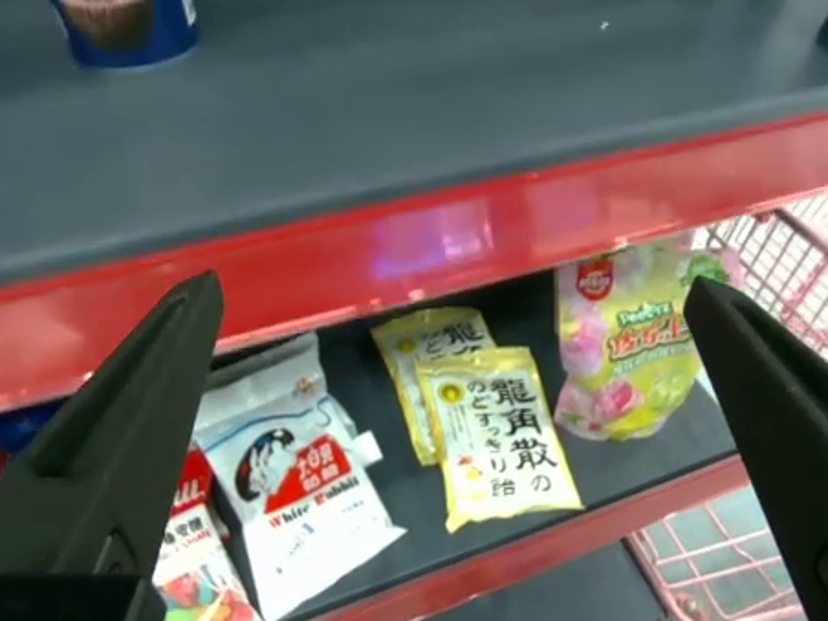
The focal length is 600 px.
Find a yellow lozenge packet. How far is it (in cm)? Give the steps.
Location: (506, 468)
Edges: (439, 447), (552, 425)
Span in pixels = sqrt((552 - 439)**2 + (447 - 425)**2) = 115 px
True span ~ 11.8 cm
Depth = focal length * true span / span in pixels = 600 * 11.8 / 115 = 61.6 cm
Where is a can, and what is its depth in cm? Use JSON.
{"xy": [127, 19], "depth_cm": 28.4}
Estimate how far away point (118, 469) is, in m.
0.082
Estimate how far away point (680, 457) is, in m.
0.603
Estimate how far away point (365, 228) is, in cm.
21.9
